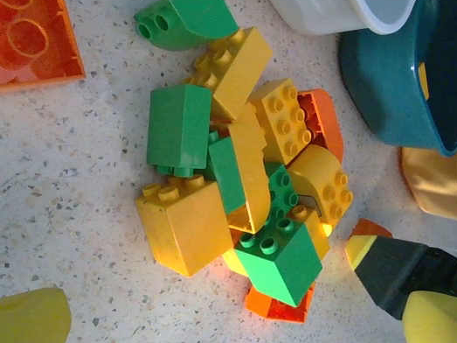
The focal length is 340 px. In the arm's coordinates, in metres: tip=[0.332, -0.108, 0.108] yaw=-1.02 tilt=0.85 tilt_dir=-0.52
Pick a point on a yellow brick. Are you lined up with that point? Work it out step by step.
Yellow brick: pixel (183, 217)
Where the gripper would land if lowered vertically: (94, 238)
Gap right in the picture ≈ 0.029 m
Gap up in the picture ≈ 0.011 m
Picture right, in the arm's axes = (cos(yaw), sin(yaw)) = (cos(-1.02), sin(-1.02)) = (0.523, -0.852)
Picture up, in the arm's axes = (-sin(yaw), cos(yaw)) = (0.852, 0.523)
Move = gap right × picture right + gap up × picture up = 0.029 × (0.523, -0.852) + 0.011 × (0.852, 0.523) = (0.025, -0.019) m
New position = tip + move = (0.332, -0.108) + (0.025, -0.019) = (0.357, -0.127) m
Distance to move = √(0.025² + (-0.019)²) = 0.031 m
Lined up (within 0.02 m)? 0.031 ≥ 0.02, so no
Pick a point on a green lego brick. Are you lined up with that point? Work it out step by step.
Green lego brick: pixel (192, 17)
Where the gripper would land if lowered vertically: (94, 238)
Gap right in the picture ≈ 0.035 m
Gap up in the picture ≈ 0.102 m
Picture right, in the arm's axes = (cos(yaw), sin(yaw)) = (cos(-1.02), sin(-1.02)) = (0.523, -0.852)
Picture up, in the arm's axes = (-sin(yaw), cos(yaw)) = (0.852, 0.523)
Move = gap right × picture right + gap up × picture up = 0.035 × (0.523, -0.852) + 0.102 × (0.852, 0.523) = (0.105, 0.024) m
New position = tip + move = (0.332, -0.108) + (0.105, 0.024) = (0.437, -0.084) m
Distance to move = √(0.105² + 0.024²) = 0.108 m
Lined up (within 0.02 m)? 0.108 ≥ 0.02, so no
